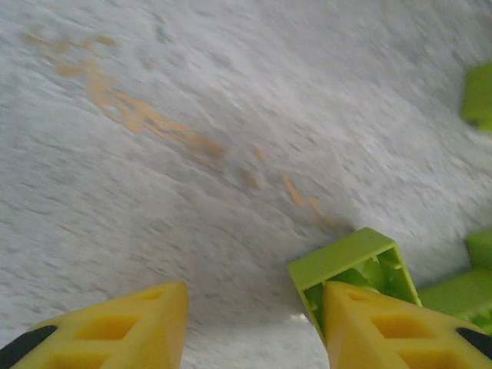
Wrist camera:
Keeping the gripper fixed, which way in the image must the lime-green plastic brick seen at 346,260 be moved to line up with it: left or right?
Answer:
left
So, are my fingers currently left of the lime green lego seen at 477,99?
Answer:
yes
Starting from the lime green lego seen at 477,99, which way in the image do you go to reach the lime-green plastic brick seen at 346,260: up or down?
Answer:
down
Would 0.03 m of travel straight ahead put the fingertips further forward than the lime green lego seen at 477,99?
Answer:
no
